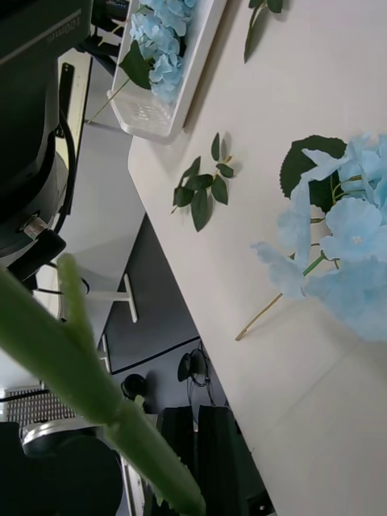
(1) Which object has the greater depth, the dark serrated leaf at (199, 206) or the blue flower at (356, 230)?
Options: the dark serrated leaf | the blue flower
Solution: the dark serrated leaf
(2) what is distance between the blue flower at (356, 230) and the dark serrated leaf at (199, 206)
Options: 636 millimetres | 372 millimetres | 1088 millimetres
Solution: 372 millimetres
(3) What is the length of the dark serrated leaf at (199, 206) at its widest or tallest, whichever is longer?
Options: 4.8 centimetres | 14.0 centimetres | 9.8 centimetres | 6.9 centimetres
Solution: 6.9 centimetres
